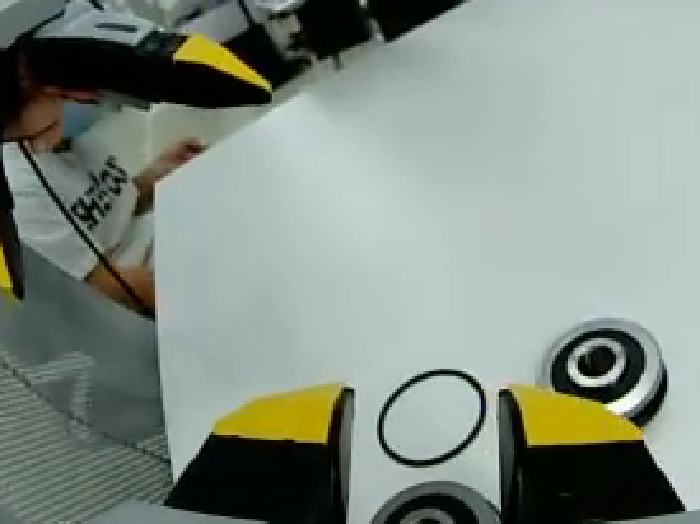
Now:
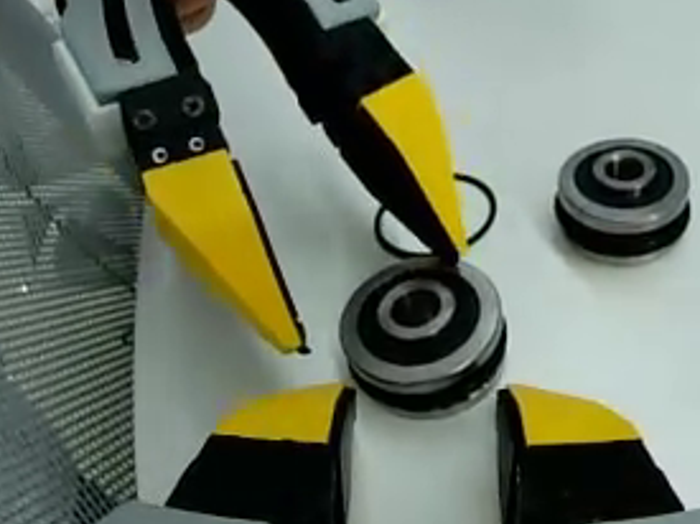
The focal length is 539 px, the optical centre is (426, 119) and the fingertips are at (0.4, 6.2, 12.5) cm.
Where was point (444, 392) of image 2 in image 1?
out of view
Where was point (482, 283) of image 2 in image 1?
[480, 507]
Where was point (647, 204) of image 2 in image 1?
[626, 388]
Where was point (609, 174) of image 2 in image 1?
[583, 371]
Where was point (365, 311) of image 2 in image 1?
out of view
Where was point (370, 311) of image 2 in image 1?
out of view
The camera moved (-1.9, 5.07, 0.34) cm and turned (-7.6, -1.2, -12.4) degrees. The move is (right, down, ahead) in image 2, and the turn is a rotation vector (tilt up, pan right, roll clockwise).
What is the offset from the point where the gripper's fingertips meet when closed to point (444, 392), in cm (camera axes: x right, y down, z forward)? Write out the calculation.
In image 1: out of view, so can't triangulate
Depth by eye ≈ 11.7 cm
Right of the camera ≈ 0.4 cm
Down from the camera ≈ 6.5 cm
Offset = (right, down, depth) - fingertips = (0.4, 6.5, 11.7) - (0.4, 6.2, 12.5) = (0.0, 0.3, -0.8) cm
Between the fingers? yes
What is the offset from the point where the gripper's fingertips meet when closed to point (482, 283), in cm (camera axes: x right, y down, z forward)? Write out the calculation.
In image 1: (480, 507)
Lens distortion: too large to triangulate
Depth by eye ≈ 13.4 cm
Right of the camera ≈ 1.5 cm
Down from the camera ≈ 4.2 cm
Offset = (right, down, depth) - fingertips = (1.5, 4.2, 13.4) - (0.4, 6.2, 12.5) = (1.1, -2.0, 0.9) cm
Between the fingers? no
